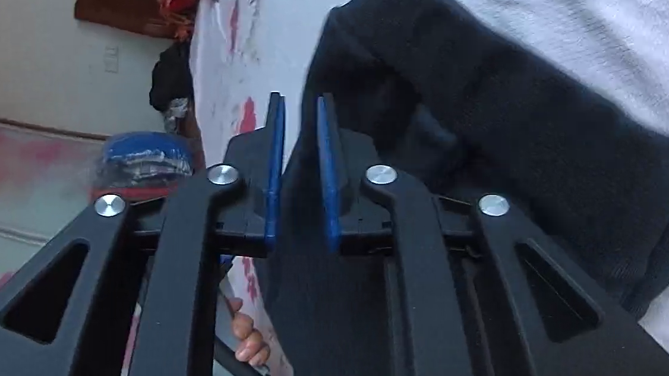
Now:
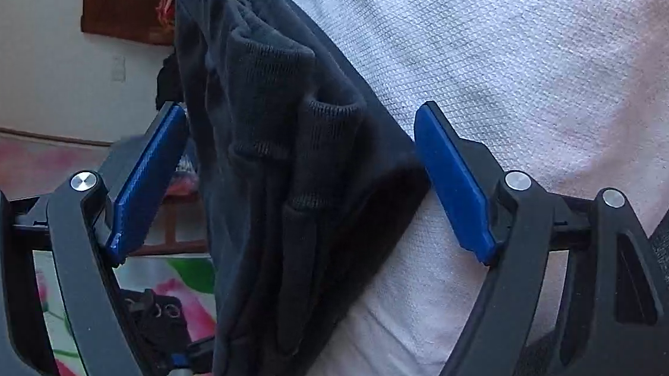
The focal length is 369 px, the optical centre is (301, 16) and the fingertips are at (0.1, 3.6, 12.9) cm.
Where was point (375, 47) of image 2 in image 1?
[640, 116]
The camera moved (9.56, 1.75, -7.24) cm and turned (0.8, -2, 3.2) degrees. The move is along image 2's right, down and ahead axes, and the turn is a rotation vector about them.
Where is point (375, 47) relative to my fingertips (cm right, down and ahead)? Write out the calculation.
Match in image 1: (640, 116)
Lens distortion: too large to triangulate
Estimated depth ≈ 15.2 cm
Right of the camera = (x - centre x) * depth / focal length = (375 - 301) * 15.2 / 369 = 3.0 cm
Down from the camera = (y - centre y) * depth / focal length = (47 - 16) * 15.2 / 369 = 1.3 cm
Offset = (right, down, depth) - fingertips = (3.0, 1.3, 15.2) - (0.1, 3.6, 12.9) = (2.9, -2.3, 2.3) cm
Between the fingers? no
